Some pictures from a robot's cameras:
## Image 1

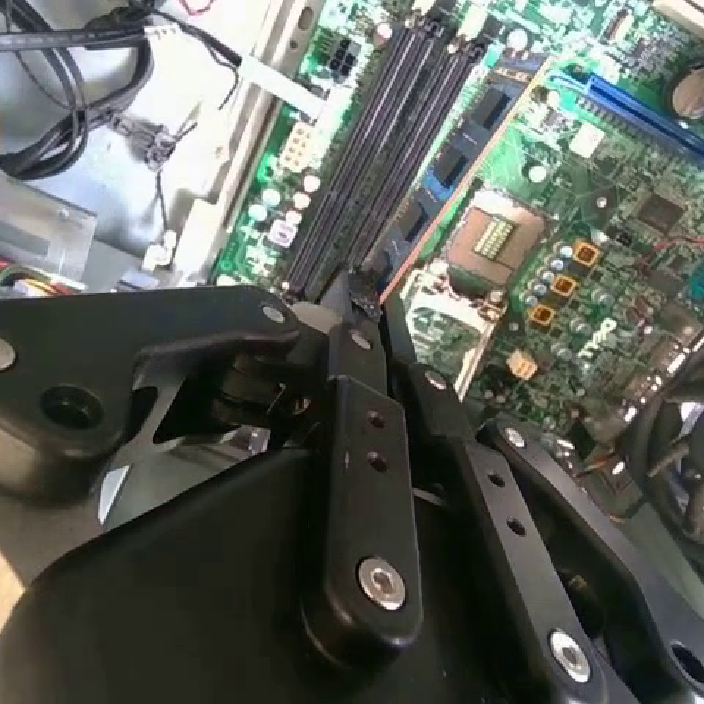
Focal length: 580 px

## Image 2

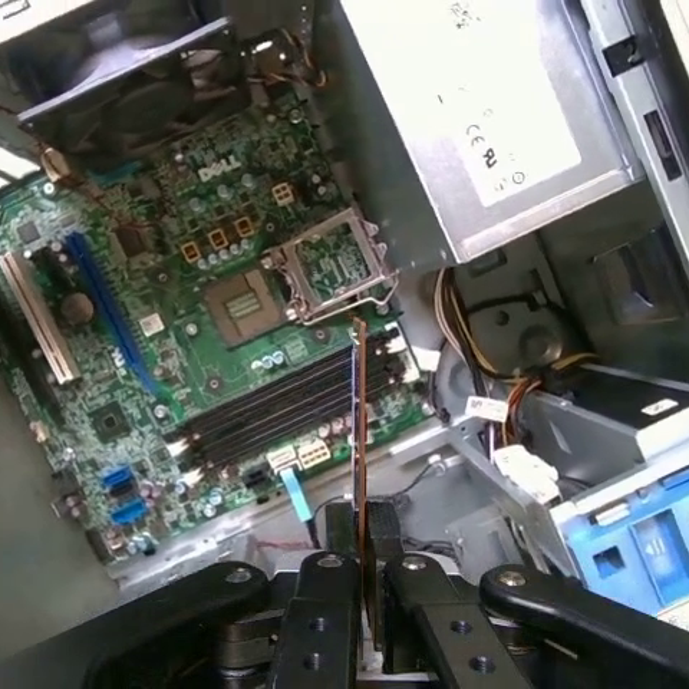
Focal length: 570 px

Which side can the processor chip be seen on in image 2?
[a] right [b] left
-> [b] left
